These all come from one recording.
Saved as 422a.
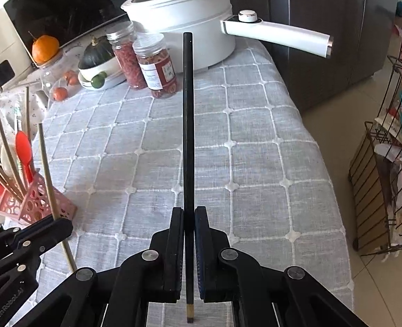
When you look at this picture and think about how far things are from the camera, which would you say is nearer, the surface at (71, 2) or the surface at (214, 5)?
the surface at (214, 5)
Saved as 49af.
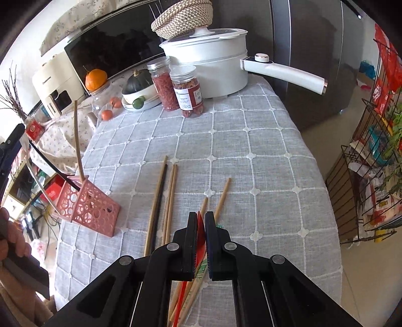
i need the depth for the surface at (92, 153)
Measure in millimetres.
approx. 371 millimetres
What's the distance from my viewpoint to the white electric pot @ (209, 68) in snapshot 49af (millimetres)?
approx. 289 millimetres
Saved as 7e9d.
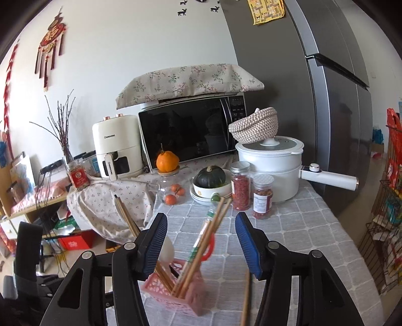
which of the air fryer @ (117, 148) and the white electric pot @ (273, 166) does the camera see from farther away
the air fryer
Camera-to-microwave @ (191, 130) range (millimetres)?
approx. 605 millimetres
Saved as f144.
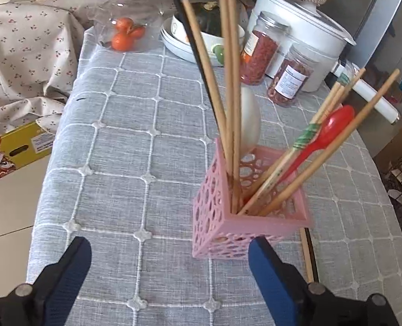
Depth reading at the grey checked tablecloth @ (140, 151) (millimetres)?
approx. 290 millimetres
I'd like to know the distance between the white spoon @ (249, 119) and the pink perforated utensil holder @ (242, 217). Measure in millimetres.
approx. 72 millimetres
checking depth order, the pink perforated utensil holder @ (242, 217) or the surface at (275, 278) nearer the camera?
the surface at (275, 278)
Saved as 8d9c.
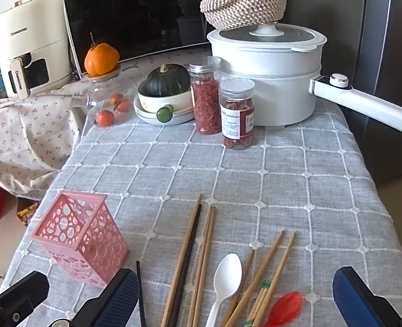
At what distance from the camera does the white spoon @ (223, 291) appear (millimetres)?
approx. 270 millimetres
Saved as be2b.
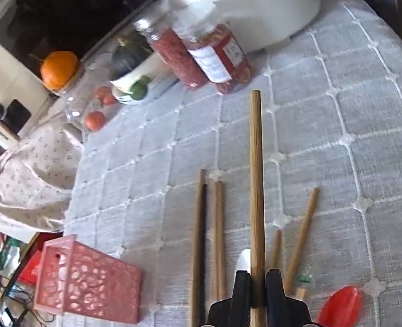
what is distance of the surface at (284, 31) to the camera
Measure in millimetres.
approx. 347 millimetres
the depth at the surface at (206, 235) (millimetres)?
approx. 269 millimetres
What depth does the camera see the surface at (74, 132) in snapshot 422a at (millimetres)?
approx. 399 millimetres
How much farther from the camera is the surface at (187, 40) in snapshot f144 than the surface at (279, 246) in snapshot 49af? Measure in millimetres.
231 millimetres
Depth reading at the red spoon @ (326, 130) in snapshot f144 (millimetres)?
approx. 186 millimetres
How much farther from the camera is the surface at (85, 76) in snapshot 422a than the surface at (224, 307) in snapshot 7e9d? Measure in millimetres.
221 millimetres
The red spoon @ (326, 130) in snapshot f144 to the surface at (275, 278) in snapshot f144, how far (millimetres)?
approx. 146 millimetres
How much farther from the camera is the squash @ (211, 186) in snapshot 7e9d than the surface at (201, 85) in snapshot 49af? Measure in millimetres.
179 millimetres
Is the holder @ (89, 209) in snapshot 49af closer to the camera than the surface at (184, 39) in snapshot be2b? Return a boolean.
true
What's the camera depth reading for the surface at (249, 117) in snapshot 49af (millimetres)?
approx. 320 millimetres
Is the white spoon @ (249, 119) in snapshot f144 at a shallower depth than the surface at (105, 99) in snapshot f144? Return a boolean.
true
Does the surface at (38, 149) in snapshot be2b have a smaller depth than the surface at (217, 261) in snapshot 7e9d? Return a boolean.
false
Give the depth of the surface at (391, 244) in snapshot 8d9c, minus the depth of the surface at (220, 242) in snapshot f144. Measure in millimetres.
80 millimetres
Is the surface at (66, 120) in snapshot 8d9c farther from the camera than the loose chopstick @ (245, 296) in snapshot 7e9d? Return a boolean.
true
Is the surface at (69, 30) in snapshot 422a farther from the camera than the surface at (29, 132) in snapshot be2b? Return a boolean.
false
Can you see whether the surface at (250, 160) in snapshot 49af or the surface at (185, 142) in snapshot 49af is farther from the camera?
the surface at (185, 142) in snapshot 49af
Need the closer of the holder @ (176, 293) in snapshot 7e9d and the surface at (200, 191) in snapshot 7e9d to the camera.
the holder @ (176, 293) in snapshot 7e9d
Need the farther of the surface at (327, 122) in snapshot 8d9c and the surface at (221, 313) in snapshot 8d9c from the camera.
the surface at (327, 122) in snapshot 8d9c
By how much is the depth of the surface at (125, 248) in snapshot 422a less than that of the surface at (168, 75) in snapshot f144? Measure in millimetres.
154 millimetres
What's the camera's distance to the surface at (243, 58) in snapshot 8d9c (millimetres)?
approx. 429 millimetres
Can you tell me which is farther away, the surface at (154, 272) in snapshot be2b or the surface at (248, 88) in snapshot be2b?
the surface at (248, 88) in snapshot be2b
